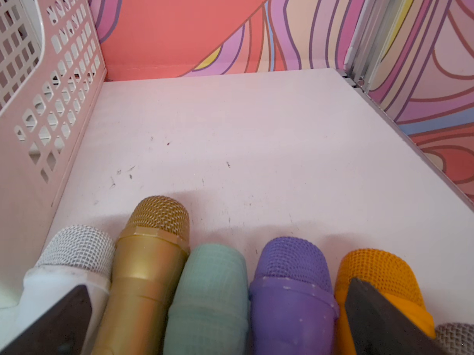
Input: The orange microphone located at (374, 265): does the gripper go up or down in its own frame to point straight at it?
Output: Down.
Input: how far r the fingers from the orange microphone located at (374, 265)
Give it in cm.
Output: About 10.4 centimeters.
